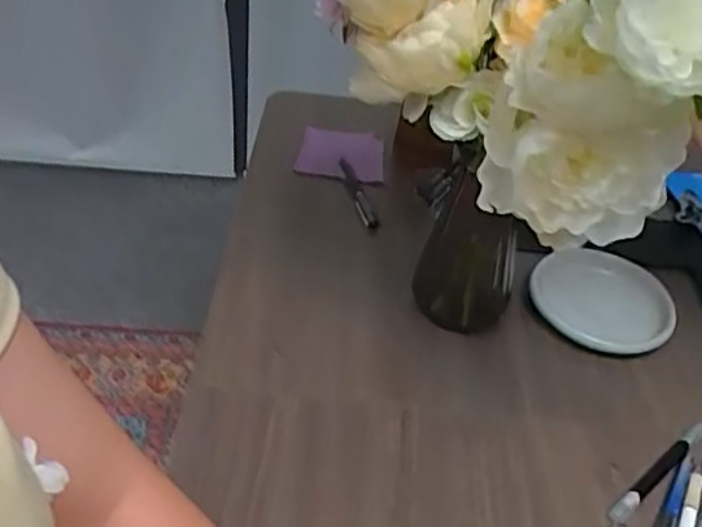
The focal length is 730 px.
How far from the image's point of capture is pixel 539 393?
27.57 inches

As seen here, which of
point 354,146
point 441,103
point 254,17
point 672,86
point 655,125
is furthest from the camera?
point 254,17

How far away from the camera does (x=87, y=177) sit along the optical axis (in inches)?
82.33

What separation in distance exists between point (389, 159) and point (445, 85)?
1.502 feet

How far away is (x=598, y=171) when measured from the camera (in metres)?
0.497

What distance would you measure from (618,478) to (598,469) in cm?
1.7

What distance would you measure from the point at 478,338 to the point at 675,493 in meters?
0.232

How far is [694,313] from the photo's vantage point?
816 millimetres

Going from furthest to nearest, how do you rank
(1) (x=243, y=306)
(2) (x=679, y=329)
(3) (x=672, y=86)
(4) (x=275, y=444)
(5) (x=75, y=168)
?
(5) (x=75, y=168), (2) (x=679, y=329), (1) (x=243, y=306), (4) (x=275, y=444), (3) (x=672, y=86)

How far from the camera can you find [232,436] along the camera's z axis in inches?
24.05

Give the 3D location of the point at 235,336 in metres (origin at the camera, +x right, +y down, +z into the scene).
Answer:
(-0.110, 0.070, 0.694)

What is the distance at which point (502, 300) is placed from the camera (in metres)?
0.750

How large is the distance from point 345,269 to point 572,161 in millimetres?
358

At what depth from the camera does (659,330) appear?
0.756 m

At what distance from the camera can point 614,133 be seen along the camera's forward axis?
461mm

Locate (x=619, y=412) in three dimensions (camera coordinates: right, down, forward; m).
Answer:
(0.255, 0.141, 0.691)

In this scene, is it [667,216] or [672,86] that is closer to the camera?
[672,86]

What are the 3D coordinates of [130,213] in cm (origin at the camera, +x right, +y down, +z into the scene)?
(-62.7, -14.2, 206.9)

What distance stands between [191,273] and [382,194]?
120.6cm

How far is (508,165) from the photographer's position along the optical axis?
499 millimetres

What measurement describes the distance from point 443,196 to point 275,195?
0.722 feet

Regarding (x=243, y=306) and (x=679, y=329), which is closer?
(x=243, y=306)
